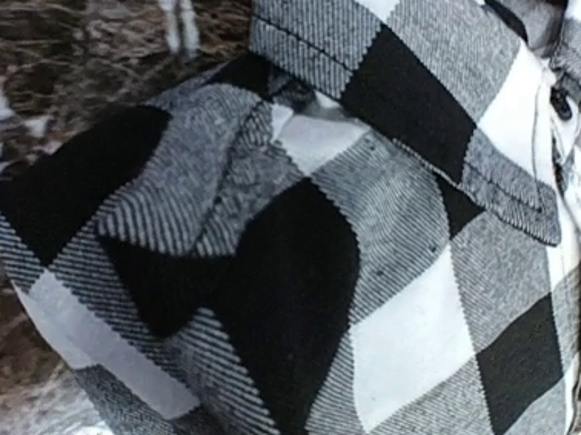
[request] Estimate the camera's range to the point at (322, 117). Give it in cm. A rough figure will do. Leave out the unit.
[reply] 13
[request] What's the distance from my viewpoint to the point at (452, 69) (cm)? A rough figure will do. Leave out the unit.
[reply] 13
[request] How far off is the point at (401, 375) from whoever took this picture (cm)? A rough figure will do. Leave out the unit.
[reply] 13
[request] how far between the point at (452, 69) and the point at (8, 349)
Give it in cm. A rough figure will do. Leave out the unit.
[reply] 13
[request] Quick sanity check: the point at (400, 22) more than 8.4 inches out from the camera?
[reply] no
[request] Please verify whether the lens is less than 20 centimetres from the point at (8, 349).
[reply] yes
